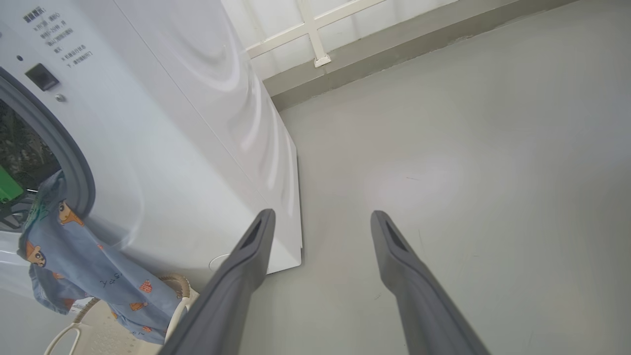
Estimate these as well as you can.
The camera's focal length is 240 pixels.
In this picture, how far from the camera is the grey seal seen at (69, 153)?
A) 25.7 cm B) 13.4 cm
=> A) 25.7 cm
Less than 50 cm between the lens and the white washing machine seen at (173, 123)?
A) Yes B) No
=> A) Yes
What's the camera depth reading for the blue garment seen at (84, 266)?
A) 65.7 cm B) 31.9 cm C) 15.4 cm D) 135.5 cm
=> B) 31.9 cm
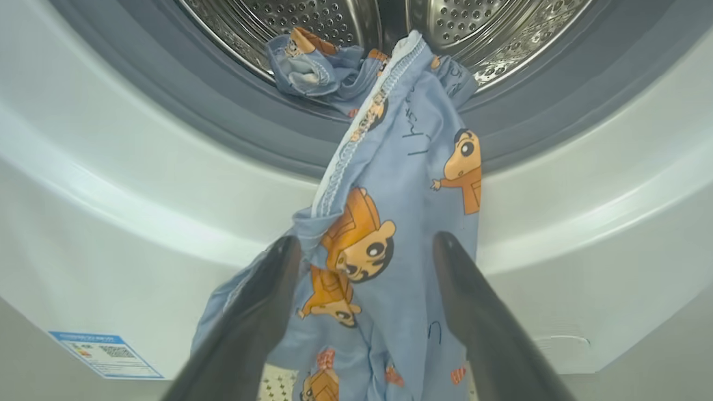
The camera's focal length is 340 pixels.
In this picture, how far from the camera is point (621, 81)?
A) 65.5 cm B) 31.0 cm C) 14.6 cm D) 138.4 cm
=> C) 14.6 cm
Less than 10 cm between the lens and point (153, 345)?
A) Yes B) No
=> B) No
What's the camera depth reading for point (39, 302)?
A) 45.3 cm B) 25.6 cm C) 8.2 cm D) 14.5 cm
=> B) 25.6 cm
